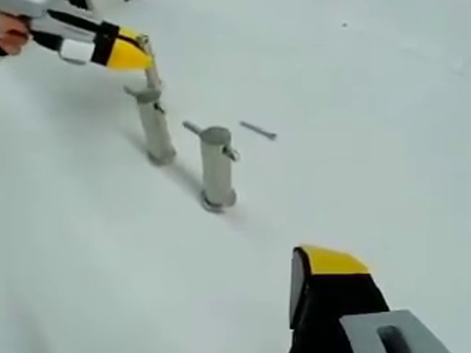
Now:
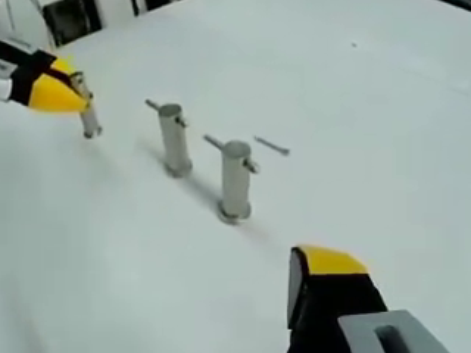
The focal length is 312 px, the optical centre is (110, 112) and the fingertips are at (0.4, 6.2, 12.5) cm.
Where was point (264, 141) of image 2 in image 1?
[250, 125]
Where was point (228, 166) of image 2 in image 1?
[208, 154]
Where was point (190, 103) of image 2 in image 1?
[175, 88]
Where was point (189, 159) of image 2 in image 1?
[171, 146]
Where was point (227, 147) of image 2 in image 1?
[206, 134]
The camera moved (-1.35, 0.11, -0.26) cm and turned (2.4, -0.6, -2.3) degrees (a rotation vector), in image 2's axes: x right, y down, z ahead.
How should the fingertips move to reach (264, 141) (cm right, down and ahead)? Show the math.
In image 1: (250, 125)
Lens distortion: too large to triangulate
Depth by eye ~ 27.0 cm
Right of the camera ~ 14.6 cm
Down from the camera ~ 2.8 cm
Offset = (right, down, depth) - fingertips = (14.6, 2.8, 27.0) - (0.4, 6.2, 12.5) = (14.2, -3.4, 14.5) cm
If I closed now, would that point be between the fingertips? no
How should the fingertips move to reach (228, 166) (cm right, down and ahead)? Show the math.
In image 1: (208, 154)
Lens distortion: too large to triangulate
Depth by eye ~ 18.7 cm
Right of the camera ~ 7.6 cm
Down from the camera ~ 3.5 cm
Offset = (right, down, depth) - fingertips = (7.6, 3.5, 18.7) - (0.4, 6.2, 12.5) = (7.2, -2.7, 6.2) cm
If I closed now, would that point be between the fingertips? no
